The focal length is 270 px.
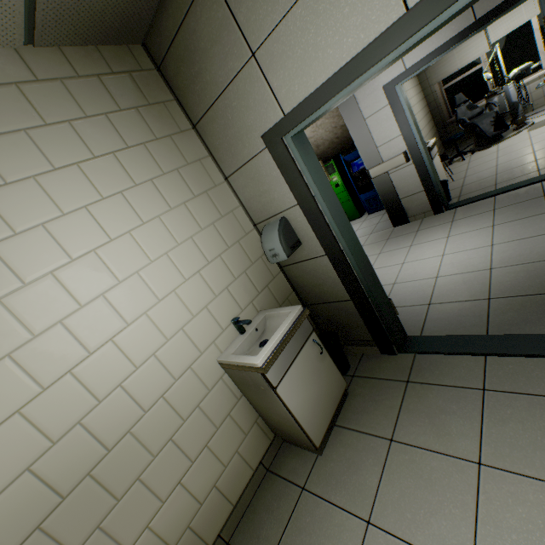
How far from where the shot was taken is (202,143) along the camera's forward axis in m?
2.38

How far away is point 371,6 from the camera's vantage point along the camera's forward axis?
4.33ft

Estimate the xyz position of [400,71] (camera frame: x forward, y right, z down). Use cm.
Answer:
(386, 182, -285)

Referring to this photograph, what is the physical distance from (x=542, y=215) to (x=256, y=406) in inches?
147

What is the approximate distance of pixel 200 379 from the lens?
198 centimetres

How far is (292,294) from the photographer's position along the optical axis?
2.79m

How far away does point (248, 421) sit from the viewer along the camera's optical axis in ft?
7.16

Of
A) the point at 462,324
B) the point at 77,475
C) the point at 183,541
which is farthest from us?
the point at 462,324

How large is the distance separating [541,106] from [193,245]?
9.29 metres

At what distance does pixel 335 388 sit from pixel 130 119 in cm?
261

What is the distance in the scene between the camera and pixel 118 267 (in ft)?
5.76

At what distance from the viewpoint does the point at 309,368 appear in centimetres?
209

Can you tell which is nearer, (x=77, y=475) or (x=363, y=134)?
(x=77, y=475)

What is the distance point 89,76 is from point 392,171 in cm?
433

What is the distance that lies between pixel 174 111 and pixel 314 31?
4.22 ft

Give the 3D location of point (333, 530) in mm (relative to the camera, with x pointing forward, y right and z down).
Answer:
(1622, 362, 1533)

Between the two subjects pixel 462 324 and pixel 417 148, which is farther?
pixel 417 148

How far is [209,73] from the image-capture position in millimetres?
1978

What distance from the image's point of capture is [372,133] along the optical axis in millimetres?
4488

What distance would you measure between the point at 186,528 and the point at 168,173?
2.44 meters

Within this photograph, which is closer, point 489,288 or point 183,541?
point 183,541

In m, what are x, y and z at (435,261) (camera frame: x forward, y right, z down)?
(3.45, 2.06, -0.15)

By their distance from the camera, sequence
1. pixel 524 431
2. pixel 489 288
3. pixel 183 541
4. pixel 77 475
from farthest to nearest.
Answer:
pixel 489 288
pixel 183 541
pixel 524 431
pixel 77 475
